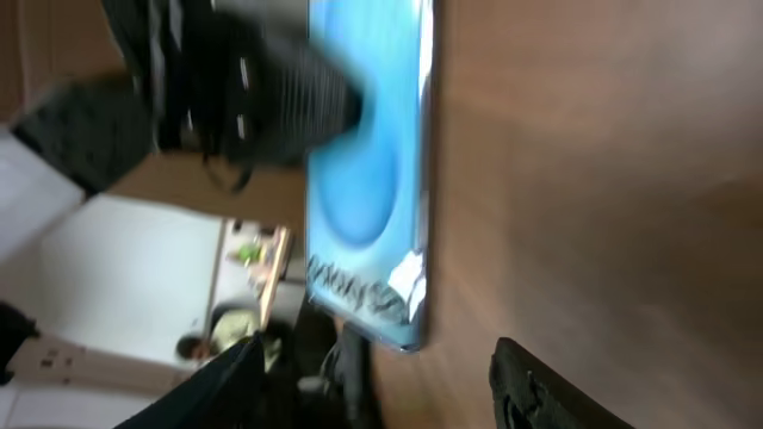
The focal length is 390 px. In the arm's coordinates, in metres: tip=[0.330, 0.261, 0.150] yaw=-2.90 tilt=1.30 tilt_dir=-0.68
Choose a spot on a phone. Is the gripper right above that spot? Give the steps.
Phone: at (363, 179)
Where the gripper would land: (738, 374)
Gap right in the picture ~ -0.008 m
Gap up in the picture ~ 0.055 m
Picture right, in the arm's axes = (cos(yaw), sin(yaw)) = (cos(-2.90), sin(-2.90)) = (-0.971, -0.239)
Picture up, in the arm's axes = (-sin(yaw), cos(yaw)) = (0.239, -0.971)
Move = gap right * picture right + gap up * picture up = -0.008 * (-0.971, -0.239) + 0.055 * (0.239, -0.971) = (0.021, -0.051) m
Goal = tip + move = (0.330, 0.261) + (0.021, -0.051) = (0.351, 0.210) m
Distance to move = sqrt(0.021**2 + (-0.051)**2) = 0.055 m
Lined up (within 0.02 m)? 0.055 >= 0.02, so no
